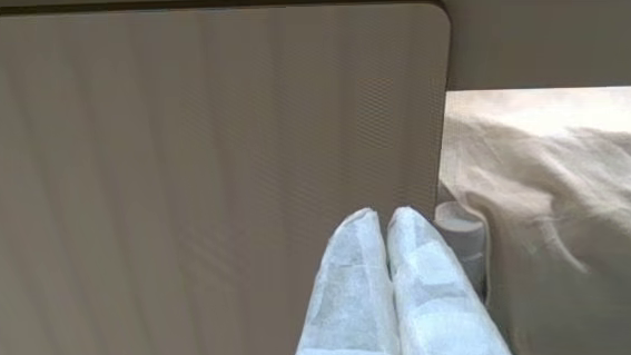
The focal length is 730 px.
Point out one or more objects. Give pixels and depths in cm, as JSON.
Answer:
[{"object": "cabinet door", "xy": [144, 287], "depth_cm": 62.4}]

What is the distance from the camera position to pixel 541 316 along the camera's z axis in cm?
77.4

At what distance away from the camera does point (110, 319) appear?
0.646m

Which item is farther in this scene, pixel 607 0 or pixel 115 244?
pixel 115 244

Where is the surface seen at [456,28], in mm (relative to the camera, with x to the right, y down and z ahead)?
(96, -99, 505)

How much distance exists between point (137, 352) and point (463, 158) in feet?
1.342

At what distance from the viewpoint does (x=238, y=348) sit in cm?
67.0

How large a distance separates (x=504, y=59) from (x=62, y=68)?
0.991ft

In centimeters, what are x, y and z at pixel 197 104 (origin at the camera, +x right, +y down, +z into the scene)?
(-8.1, -5.0, 51.9)

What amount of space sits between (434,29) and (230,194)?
0.638ft

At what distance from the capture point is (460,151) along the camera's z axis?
82.7cm

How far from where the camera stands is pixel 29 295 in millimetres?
629

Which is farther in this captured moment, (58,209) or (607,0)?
(58,209)

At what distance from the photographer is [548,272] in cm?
76.3

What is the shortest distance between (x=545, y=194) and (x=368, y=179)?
0.299m

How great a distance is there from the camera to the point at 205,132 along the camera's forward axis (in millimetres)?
533

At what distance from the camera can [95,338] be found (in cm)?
66.0

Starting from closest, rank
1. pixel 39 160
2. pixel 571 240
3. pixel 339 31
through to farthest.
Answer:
pixel 339 31 → pixel 39 160 → pixel 571 240
